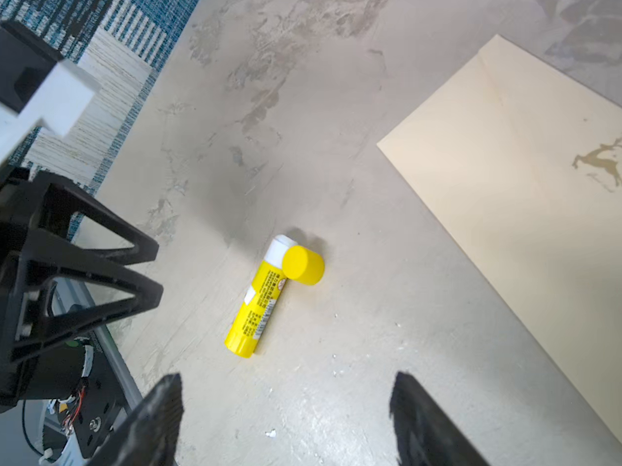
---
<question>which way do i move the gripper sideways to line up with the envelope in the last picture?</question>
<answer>right</answer>
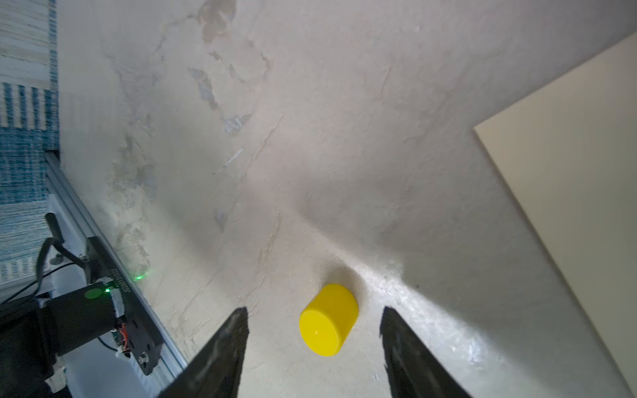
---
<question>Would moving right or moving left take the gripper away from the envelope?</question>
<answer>left</answer>
